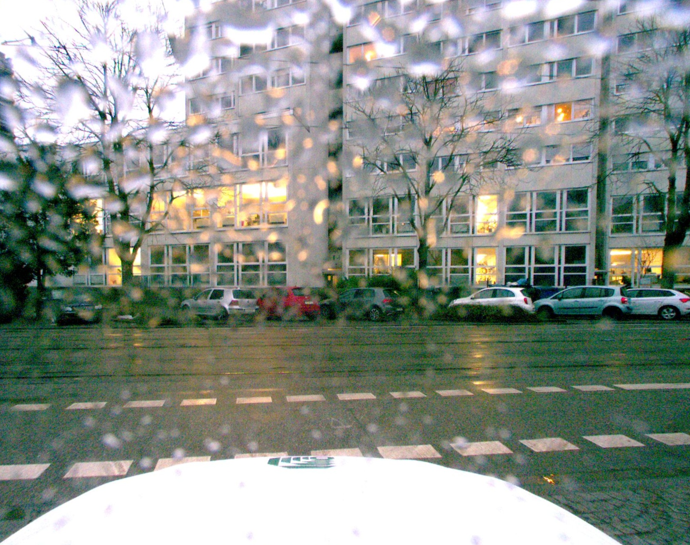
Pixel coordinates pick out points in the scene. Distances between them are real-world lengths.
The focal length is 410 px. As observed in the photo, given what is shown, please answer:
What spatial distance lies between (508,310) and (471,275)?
13.5 meters

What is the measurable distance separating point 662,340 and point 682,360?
3.31 m

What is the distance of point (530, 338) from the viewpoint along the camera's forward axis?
11809 millimetres

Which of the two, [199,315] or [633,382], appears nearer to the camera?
[633,382]

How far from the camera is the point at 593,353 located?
9.45 m

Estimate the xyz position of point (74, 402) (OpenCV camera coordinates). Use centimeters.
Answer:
(-364, 172, 497)

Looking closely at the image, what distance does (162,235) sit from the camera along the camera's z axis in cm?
2725

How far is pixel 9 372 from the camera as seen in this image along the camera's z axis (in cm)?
633

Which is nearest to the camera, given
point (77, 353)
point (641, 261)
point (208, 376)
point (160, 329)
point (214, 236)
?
point (208, 376)

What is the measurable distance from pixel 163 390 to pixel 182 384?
0.29 m

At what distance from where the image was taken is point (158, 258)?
2865cm

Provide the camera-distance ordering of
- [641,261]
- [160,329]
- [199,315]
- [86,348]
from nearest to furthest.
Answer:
[86,348]
[160,329]
[199,315]
[641,261]

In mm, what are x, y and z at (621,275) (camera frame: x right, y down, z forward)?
(23725, 465, 38946)

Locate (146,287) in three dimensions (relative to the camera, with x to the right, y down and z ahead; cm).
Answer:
(-1319, 97, 2556)

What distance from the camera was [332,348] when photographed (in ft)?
31.0

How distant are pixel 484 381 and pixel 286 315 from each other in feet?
38.0

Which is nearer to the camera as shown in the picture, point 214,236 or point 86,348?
point 86,348

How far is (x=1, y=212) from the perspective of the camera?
63.1 ft

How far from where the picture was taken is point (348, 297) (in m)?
18.3

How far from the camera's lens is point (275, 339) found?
10.9 meters

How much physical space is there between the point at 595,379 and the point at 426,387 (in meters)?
2.82

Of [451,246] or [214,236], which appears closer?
[214,236]

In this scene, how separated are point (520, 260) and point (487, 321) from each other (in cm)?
1918
